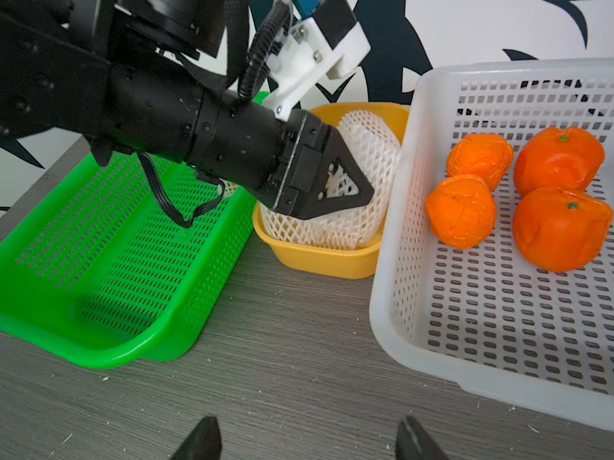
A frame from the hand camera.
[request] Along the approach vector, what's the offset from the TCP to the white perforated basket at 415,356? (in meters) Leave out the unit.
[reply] 0.089
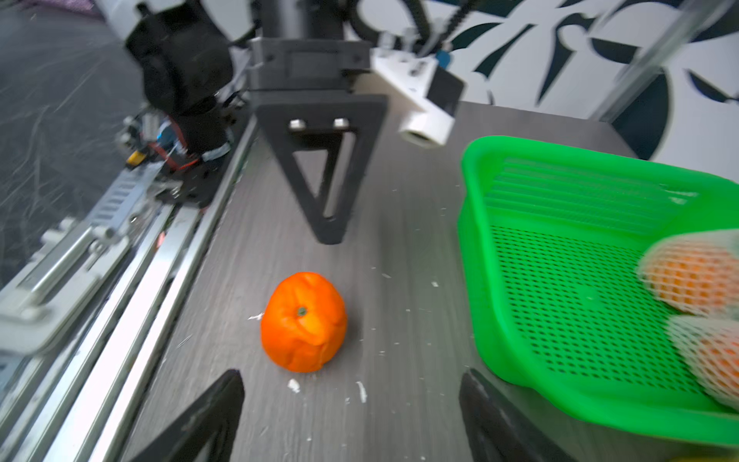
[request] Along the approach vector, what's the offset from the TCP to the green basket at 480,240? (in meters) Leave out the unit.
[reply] 0.127
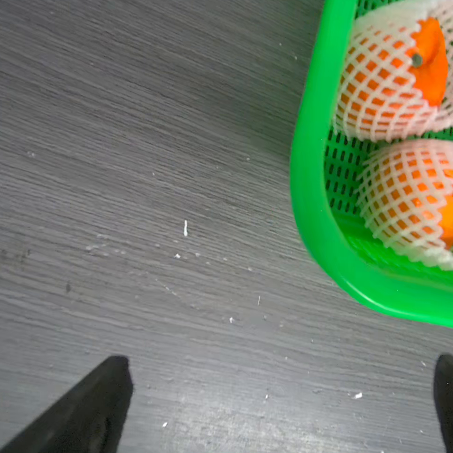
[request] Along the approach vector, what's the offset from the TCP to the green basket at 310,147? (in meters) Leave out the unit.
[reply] 0.066
